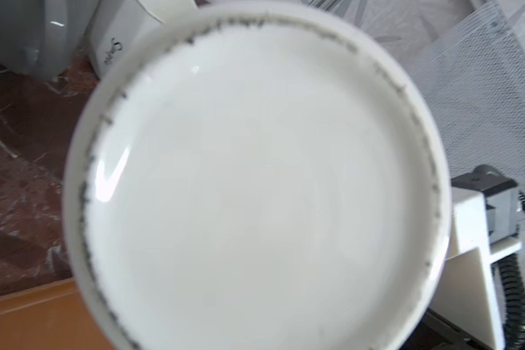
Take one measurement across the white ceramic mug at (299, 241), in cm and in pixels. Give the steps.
Physical size ≈ 7.2 cm
Opposite edges: (105, 76), (408, 334)
Size in the image = √((408 - 105)² + (334 - 76)²) = 398 px
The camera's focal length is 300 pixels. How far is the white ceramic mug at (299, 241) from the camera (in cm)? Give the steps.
Depth = focal length · physical size / size in the image = 300 · 7.2 / 398 = 5.4 cm
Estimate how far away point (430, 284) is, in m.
0.06
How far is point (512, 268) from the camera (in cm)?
16.4
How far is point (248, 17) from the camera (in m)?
0.05
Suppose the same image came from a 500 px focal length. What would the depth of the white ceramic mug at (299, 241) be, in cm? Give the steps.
Depth = focal length · physical size / size in the image = 500 · 7.2 / 398 = 9.0 cm
